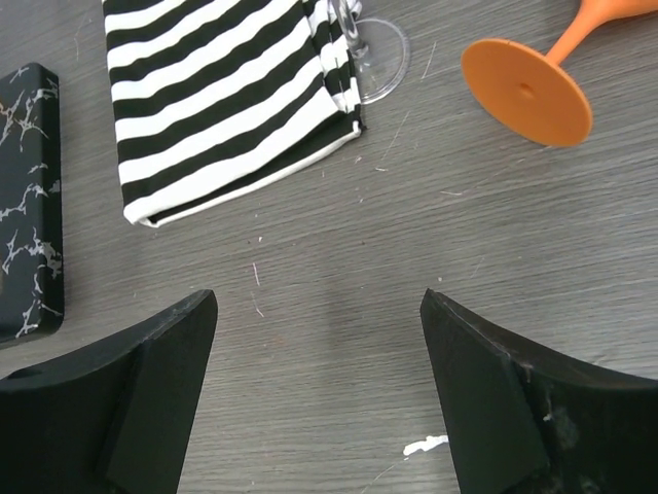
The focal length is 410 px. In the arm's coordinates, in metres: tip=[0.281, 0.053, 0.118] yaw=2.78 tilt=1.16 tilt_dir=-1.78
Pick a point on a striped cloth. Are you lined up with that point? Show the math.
Striped cloth: pixel (236, 93)
Going straight down, the gripper lands at: (378, 323)
Offset right in the image ≈ -0.099 m
Offset up in the image ≈ 0.174 m
Image right, in the arm's axes = (cos(yaw), sin(yaw)) = (cos(2.78), sin(2.78)) = (-0.935, 0.354)
Image up, in the arm's axes = (-sin(yaw), cos(yaw)) = (-0.354, -0.935)
Move = offset right × image right + offset up × image up = -0.099 × (-0.935, 0.354) + 0.174 × (-0.354, -0.935) = (0.031, -0.198) m
Target = tip + move = (0.281, 0.053) + (0.031, -0.198) = (0.312, -0.145) m
Length of the move = √(0.031² + (-0.198)²) = 0.200 m
Lined up (within 0.02 m)? 0.200 ≥ 0.02, so no
